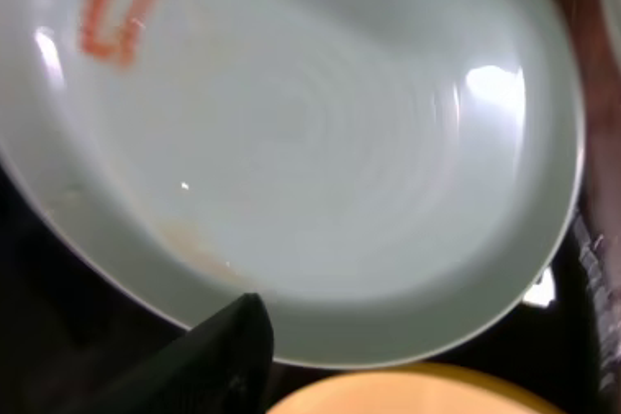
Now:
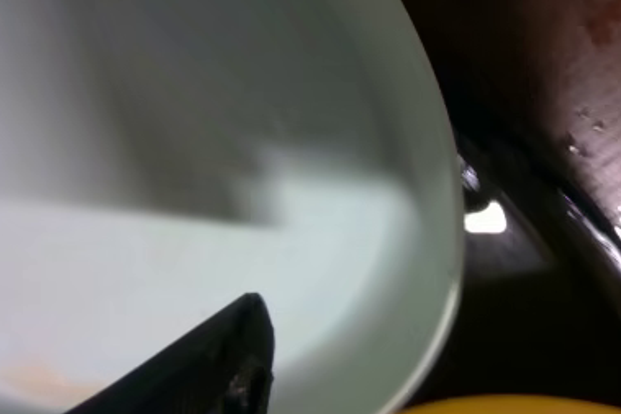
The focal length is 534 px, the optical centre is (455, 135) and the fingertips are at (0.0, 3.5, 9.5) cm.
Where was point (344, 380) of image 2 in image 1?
[407, 327]
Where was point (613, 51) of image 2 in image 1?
out of view
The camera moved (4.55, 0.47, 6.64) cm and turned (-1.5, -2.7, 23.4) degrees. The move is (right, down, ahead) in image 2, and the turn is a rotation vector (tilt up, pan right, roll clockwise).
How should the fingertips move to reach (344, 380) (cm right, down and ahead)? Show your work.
Same point in image 1: (407, 327)
Lens distortion: small
Corrected for the turn = (407, 327) rotated by (1.5, 2.7, -23.4) degrees = (508, 310)
Disparity in x = 508 - 344 = 164 px
Pixels from centre = 508 - 455 = 53 px
Depth = (focal length * move right - pixels from centre * move ahead) / disparity = (534 * 4.55 - 53 * 6.64) / 164 = (2429.7 - 351.92) / 164 = 2077.78 / 164 = 12.7 cm
Right of the camera = (x - centre x) * depth / focal length = (344 - 455) * 12.7 / 534 = -2.6 cm
Down from the camera = (y - centre y) * depth / focal length = (380 - 135) * 12.7 / 534 = 5.8 cm
From the fingertips = (right, down, depth) - fingertips = (-2.6, 5.8, 12.7) - (0.0, 3.5, 9.5) = (-2.6, 2.3, 3.2) cm
If I closed now, would that point be between the fingertips? no
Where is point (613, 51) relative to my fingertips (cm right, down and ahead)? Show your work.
Same point in image 1: out of view, so can't triangulate
Depth: about 12.2 cm
Right of the camera = (x - centre x) * depth / focal length = (613 - 455) * 12.2 / 534 = 3.6 cm
Down from the camera = (y - centre y) * depth / focal length = (51 - 135) * 12.2 / 534 = -1.9 cm
From the fingertips = (right, down, depth) - fingertips = (3.6, -1.9, 12.2) - (0.0, 3.5, 9.5) = (3.6, -5.4, 2.7) cm
If I closed now, would that point be between the fingertips? no
